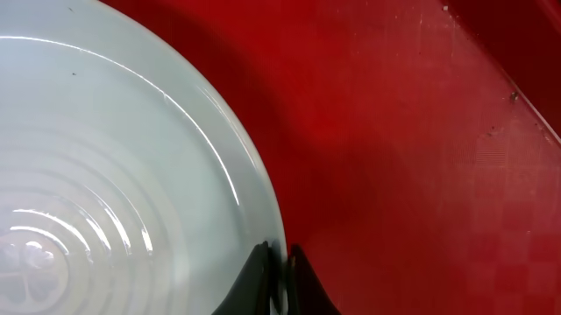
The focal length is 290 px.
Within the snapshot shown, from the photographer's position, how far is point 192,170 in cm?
10.0

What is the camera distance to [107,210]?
0.330 ft

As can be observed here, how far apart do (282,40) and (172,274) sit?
93 mm

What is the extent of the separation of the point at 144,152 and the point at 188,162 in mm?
16

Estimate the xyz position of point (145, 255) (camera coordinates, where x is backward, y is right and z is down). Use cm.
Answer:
(-10.3, -4.9, 3.5)

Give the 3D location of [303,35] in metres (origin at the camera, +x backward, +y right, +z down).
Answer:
(-0.099, 0.008, -0.043)

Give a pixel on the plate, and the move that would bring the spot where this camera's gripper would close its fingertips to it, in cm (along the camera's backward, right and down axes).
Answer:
(114, 175), offset (-0.4, -5.7, -2.8)

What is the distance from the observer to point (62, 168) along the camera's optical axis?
0.10m

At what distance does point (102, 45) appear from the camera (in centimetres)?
9.4

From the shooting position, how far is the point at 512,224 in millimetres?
110

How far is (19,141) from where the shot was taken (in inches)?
3.80

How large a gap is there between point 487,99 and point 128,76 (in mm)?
129

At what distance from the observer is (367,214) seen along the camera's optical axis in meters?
0.11

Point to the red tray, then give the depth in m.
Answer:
[421, 157], 0.106 m

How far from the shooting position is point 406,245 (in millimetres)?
109

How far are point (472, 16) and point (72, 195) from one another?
0.15 meters
